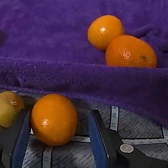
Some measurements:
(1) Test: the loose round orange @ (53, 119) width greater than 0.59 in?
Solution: Yes.
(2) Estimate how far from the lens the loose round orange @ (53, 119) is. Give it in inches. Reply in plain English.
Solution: The distance from the camera to the loose round orange @ (53, 119) is 4.0 in.
